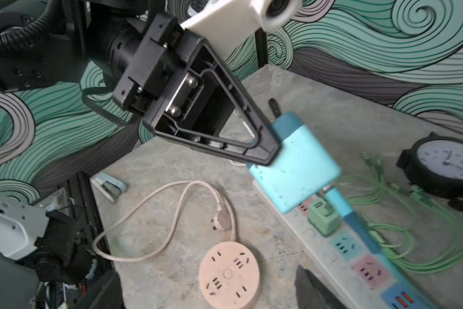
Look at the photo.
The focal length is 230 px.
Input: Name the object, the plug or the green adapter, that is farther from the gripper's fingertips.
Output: The green adapter.
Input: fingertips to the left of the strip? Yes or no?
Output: Yes.
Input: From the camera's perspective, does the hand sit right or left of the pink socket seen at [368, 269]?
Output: Left.
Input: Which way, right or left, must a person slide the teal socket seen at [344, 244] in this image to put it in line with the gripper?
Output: Left.
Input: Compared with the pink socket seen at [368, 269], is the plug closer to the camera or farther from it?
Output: Closer.
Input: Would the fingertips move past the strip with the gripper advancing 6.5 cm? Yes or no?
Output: No.
